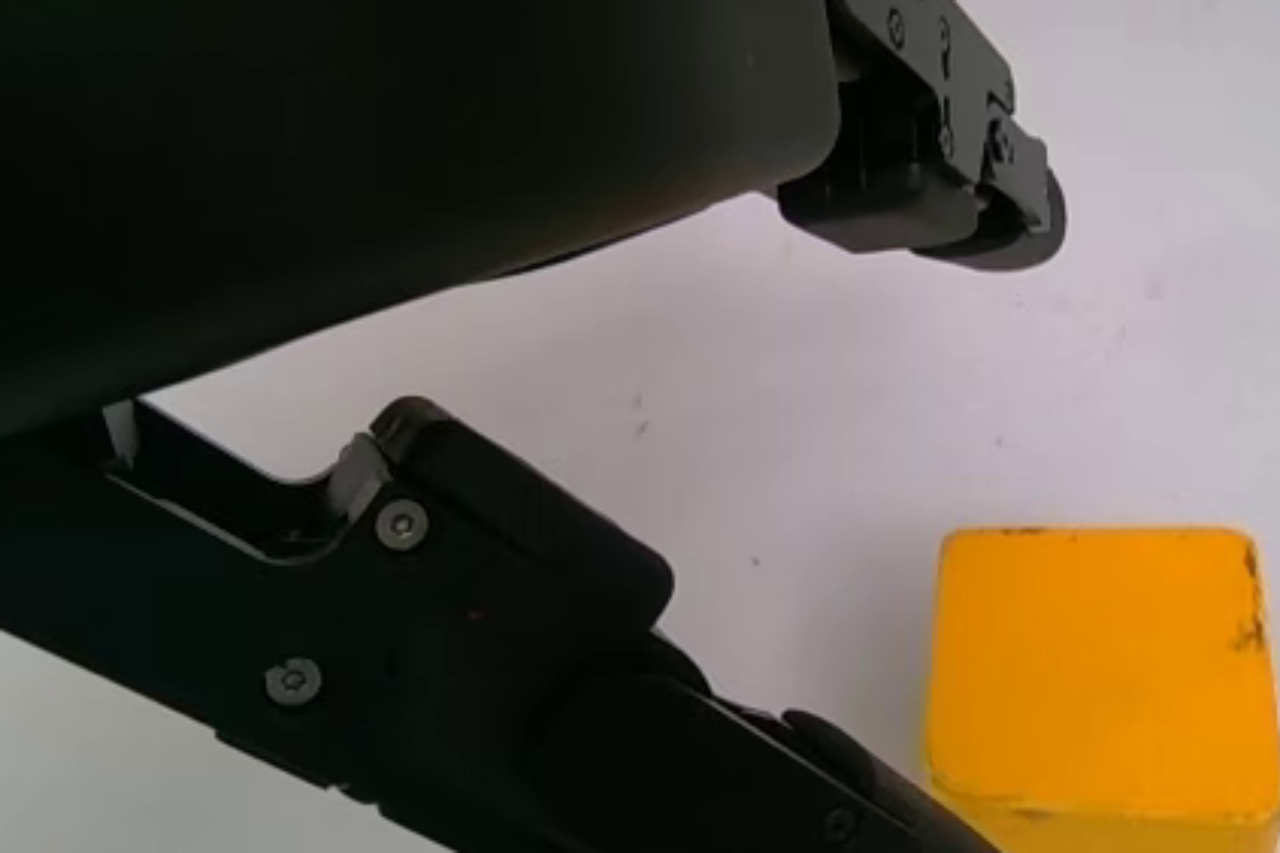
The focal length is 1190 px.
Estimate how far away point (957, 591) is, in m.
0.169
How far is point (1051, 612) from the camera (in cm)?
16.3
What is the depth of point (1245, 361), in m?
0.228
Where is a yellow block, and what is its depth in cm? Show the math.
Location: (1106, 742)
Edges: (927, 736), (1278, 736)
Size in the image = 1278 − 927 = 351 px
True size ≈ 4.3 cm
Depth = focal length × true size ÷ size in the image = 1190 × 4.3 ÷ 351 = 14.6 cm
